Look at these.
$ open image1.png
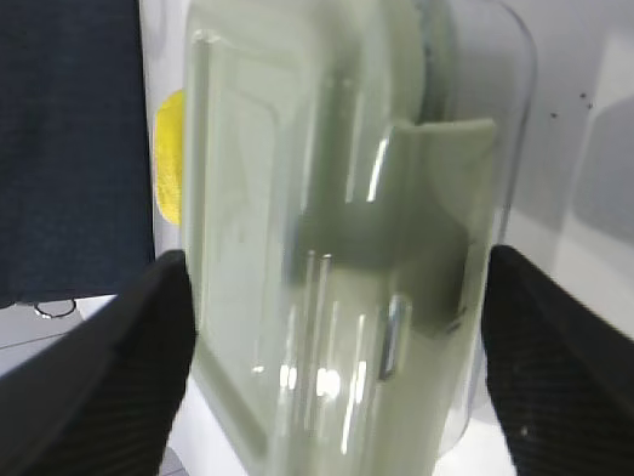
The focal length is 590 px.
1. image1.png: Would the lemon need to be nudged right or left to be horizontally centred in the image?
right
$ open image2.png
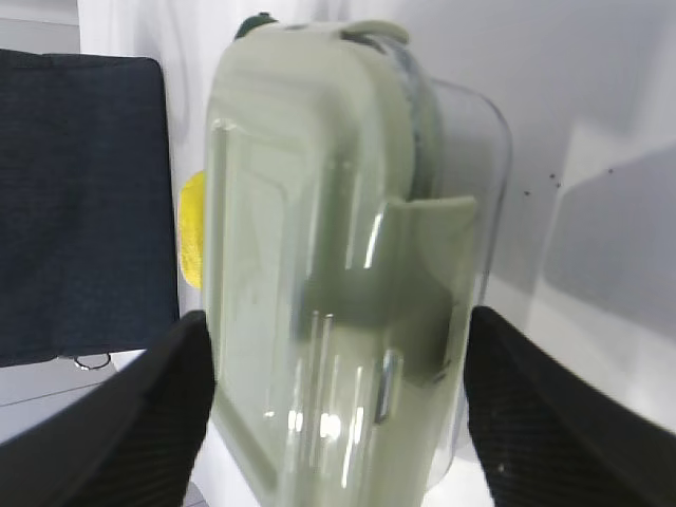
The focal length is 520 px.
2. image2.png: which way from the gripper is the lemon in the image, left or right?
left
